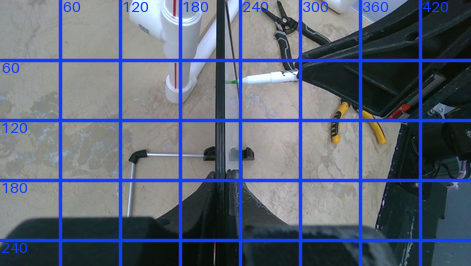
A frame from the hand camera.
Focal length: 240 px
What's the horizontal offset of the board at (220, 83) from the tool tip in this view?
Left 3 mm

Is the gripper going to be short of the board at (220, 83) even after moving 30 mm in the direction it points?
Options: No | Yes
Yes

